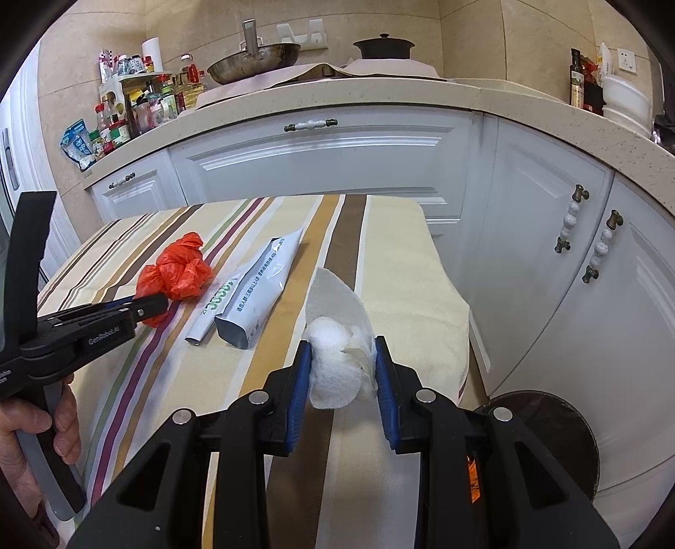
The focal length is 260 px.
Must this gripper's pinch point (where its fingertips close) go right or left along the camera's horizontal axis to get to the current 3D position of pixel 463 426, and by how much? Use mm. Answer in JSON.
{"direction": "right", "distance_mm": 35}

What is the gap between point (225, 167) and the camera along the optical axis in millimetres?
555

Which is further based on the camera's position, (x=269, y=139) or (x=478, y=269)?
(x=478, y=269)

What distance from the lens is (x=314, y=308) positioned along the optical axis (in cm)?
12.6

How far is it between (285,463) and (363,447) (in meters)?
0.04

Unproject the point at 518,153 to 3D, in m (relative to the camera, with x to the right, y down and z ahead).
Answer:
(0.354, -0.261, 0.379)

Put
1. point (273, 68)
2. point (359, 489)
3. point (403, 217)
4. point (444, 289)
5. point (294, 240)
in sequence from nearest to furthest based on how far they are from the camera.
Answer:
point (359, 489) → point (444, 289) → point (294, 240) → point (403, 217) → point (273, 68)

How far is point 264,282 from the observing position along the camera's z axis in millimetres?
193

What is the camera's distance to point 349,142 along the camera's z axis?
20.83 inches

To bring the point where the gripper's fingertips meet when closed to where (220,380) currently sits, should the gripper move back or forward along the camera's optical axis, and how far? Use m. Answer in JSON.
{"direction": "forward", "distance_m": 0.022}

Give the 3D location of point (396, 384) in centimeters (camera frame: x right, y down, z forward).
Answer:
(2.0, 3.6, 8.6)

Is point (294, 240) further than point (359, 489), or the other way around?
point (294, 240)

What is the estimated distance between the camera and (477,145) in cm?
51.5

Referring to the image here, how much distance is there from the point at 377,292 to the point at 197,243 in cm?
16.6

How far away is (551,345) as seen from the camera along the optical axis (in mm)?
345

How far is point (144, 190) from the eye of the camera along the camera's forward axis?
0.55 meters

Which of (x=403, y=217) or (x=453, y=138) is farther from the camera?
(x=453, y=138)

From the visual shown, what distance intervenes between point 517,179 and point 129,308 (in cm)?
62.0

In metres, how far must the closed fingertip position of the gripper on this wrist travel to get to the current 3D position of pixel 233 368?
0.08

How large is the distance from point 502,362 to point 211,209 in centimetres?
70.7

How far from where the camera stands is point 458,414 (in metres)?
0.07

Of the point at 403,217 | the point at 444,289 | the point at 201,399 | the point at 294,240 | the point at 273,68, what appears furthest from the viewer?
the point at 273,68

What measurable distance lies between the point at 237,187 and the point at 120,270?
394 mm

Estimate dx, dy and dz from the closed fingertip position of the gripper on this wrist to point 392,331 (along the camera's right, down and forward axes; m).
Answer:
(0.033, -0.005, 0.042)

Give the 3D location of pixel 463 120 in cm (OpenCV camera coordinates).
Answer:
(28.9, -38.7, 47.5)

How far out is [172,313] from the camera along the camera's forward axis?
0.656 ft

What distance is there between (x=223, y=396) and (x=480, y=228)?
692 mm
